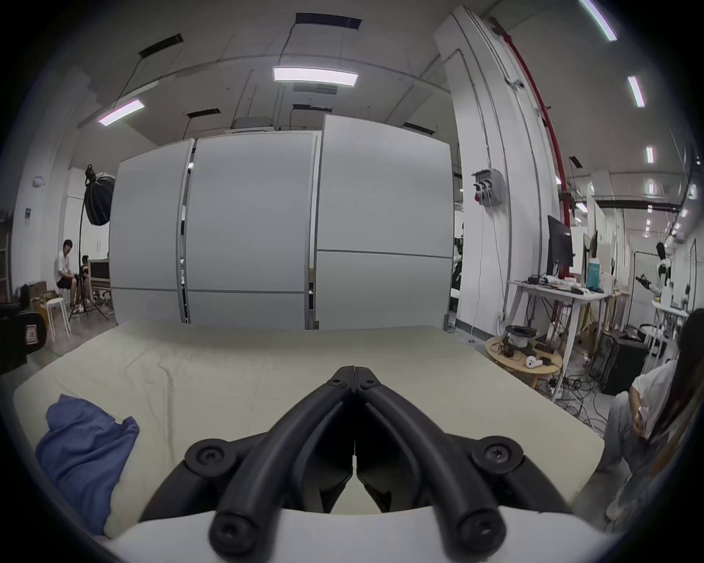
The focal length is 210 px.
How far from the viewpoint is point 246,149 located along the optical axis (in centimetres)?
122.6

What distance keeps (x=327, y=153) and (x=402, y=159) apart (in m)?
0.606

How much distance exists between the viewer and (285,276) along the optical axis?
4.681 feet

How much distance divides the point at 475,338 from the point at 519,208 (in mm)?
1483

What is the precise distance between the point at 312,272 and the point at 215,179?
1.039m

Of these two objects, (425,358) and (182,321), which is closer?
(425,358)

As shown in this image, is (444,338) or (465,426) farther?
(444,338)

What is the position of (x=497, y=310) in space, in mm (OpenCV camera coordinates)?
(1515, 294, 1814)

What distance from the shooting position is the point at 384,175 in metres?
1.455

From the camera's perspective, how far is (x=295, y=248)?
1418 millimetres

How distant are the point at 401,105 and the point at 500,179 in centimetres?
497.2

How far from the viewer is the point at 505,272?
173.5 cm

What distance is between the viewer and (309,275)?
1.469 m

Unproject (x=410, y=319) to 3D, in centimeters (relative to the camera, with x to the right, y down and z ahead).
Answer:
(48.7, 30.8, 166.8)

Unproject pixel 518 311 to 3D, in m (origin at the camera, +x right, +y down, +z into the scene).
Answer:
(1.605, 0.283, 1.577)

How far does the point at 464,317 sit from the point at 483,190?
59.23 inches

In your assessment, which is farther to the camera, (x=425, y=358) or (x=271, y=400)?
(x=425, y=358)

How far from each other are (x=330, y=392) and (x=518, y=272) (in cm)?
222.9

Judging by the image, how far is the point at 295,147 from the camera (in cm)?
130.6

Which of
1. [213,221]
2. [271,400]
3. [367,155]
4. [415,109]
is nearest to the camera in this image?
[271,400]

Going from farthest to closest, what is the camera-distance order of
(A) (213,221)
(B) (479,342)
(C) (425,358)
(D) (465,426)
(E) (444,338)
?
(B) (479,342) > (A) (213,221) > (E) (444,338) > (C) (425,358) > (D) (465,426)

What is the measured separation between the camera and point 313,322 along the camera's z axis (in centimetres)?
150.7

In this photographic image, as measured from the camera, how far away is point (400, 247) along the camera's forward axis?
156.4 centimetres
